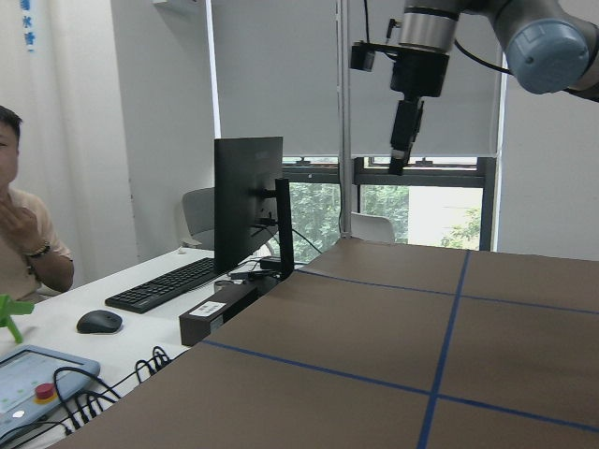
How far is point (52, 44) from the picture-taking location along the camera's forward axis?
2.153 metres

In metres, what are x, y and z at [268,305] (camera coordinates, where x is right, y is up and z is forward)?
(-0.067, -0.168, 0.923)

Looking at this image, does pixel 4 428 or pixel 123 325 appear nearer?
pixel 4 428

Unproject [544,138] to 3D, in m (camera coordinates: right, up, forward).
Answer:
(1.198, 0.429, 2.122)

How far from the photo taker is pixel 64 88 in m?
2.198

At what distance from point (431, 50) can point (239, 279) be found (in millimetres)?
852

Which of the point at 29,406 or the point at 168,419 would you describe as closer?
the point at 168,419

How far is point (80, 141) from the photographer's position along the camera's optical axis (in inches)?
87.98

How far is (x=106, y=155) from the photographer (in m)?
2.208

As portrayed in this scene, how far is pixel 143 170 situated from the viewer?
7.466 feet

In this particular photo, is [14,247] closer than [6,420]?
No

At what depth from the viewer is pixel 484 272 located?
1.100 m

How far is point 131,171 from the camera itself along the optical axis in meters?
2.210

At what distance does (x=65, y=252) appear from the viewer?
4.887ft

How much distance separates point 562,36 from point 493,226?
2011mm

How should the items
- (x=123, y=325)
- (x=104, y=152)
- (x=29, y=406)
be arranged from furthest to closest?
(x=104, y=152) → (x=123, y=325) → (x=29, y=406)

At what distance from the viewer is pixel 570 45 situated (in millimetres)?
520

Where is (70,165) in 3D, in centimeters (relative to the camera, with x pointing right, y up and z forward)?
(-120.2, 32.2, 228.0)

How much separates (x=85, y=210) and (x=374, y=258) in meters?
1.763

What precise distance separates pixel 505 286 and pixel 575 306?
14.6 centimetres

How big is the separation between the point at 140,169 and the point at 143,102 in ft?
1.147

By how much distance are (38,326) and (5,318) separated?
10.4 cm

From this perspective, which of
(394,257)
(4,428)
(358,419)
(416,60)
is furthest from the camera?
(394,257)
